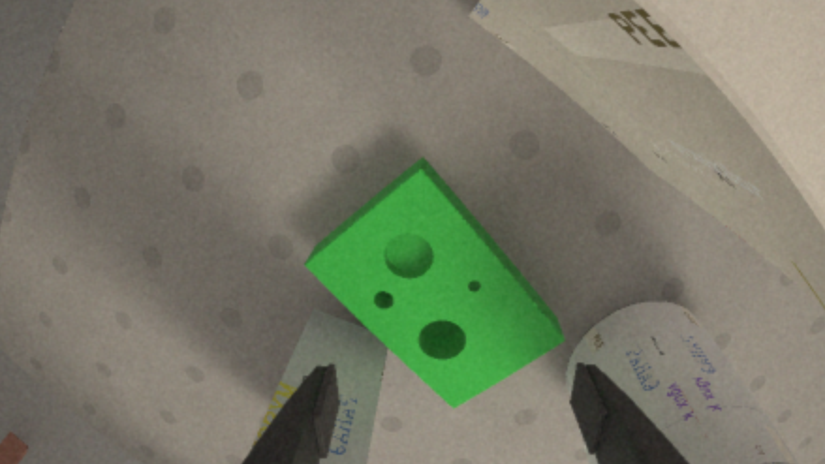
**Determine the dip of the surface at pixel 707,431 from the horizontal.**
Roughly 90 deg.

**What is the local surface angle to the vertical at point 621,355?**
Roughly 0 deg.

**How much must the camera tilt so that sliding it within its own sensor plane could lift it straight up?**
Roughly 68 deg.

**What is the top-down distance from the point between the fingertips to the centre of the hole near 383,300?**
Roughly 0.032 m.

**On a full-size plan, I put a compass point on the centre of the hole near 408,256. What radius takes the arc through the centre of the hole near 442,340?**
Roughly 0.040 m.

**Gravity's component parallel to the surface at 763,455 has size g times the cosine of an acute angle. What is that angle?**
Roughly 1 deg.

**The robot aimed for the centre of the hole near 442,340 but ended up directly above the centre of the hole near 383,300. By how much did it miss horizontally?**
Roughly 0.030 m.

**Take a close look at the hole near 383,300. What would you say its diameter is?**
Roughly 0.008 m.

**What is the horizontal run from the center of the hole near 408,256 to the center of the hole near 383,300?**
Roughly 0.022 m.

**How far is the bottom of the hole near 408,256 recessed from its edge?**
Roughly 0.006 m.

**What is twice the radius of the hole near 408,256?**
Roughly 0.019 m.

